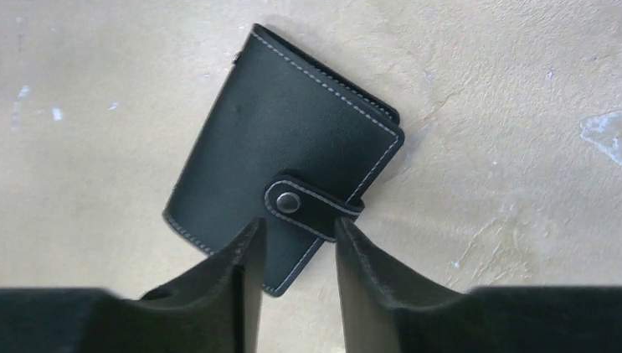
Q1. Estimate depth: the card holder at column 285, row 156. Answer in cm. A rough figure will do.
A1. 16 cm

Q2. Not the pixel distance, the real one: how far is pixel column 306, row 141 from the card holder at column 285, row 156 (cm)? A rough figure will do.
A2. 1 cm

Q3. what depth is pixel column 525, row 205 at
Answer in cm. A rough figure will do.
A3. 16 cm

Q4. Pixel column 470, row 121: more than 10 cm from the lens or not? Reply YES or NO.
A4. YES

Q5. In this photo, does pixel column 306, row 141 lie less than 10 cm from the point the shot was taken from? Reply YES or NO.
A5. NO

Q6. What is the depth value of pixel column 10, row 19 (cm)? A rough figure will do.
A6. 18 cm

